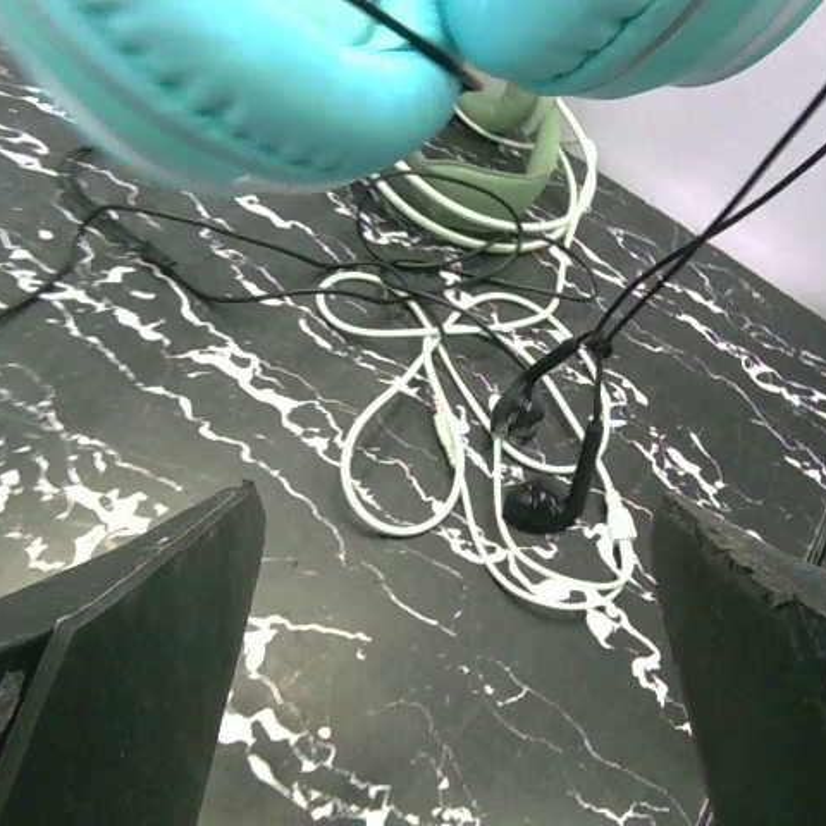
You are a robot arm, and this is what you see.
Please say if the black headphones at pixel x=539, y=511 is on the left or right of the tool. Should be right.
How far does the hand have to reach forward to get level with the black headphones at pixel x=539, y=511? Around 0.131 meters forward.
